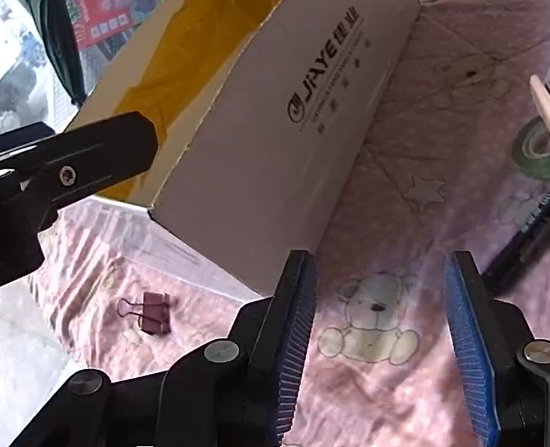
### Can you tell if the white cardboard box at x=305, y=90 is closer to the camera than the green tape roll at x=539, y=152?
No.

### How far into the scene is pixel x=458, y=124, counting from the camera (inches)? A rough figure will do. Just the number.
11

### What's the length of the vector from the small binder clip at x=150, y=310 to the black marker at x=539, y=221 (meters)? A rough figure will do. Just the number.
0.29

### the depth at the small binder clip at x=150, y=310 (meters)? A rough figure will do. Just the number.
0.36

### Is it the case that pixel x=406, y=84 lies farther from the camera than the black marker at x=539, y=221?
Yes.

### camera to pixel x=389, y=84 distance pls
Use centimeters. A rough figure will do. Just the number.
35

